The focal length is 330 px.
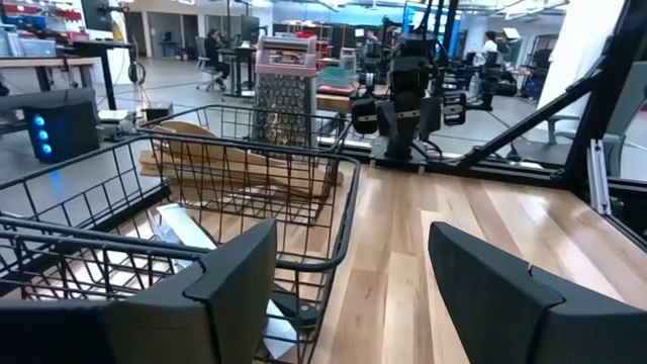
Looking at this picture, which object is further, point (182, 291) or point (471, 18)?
point (471, 18)

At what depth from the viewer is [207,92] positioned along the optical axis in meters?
3.670

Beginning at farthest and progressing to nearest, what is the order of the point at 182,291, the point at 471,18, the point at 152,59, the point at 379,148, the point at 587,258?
the point at 152,59 > the point at 471,18 > the point at 379,148 > the point at 587,258 > the point at 182,291

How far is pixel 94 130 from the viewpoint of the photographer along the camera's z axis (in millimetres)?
2709

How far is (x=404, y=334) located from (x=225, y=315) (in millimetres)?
266

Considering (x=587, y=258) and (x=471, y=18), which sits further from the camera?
(x=471, y=18)

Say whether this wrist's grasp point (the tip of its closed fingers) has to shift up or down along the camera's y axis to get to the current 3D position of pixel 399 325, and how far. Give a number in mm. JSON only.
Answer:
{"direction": "down", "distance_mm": 110}

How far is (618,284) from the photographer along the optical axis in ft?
1.204

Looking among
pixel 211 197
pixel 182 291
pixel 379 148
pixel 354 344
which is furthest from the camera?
pixel 379 148

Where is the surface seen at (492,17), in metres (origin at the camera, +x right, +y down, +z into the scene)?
(1.722, -1.726, 3.345)

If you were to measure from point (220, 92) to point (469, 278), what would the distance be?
12.946ft

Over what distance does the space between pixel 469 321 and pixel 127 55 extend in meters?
4.183

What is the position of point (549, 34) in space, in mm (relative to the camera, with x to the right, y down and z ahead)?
(2313, -1553, 3351)

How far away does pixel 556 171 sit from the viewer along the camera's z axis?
0.657m

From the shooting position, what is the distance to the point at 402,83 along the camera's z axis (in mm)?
534

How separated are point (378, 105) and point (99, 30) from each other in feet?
11.292

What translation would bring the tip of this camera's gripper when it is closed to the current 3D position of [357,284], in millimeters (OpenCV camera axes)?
(23, 87, 238)

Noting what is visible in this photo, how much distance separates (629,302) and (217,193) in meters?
0.538

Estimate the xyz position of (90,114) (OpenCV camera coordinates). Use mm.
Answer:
(-1926, -574, 2650)

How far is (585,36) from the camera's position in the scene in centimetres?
269.7

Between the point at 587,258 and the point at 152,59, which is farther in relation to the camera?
the point at 152,59

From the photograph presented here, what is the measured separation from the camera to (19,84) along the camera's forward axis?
297.8cm

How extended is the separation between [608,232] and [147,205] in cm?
68.1

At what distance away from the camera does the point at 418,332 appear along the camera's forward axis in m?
0.294

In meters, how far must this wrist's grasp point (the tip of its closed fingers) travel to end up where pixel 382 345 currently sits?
0.209

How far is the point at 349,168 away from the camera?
65.6 centimetres

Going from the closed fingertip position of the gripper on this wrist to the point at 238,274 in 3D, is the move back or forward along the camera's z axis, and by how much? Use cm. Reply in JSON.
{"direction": "back", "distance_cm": 3.8}
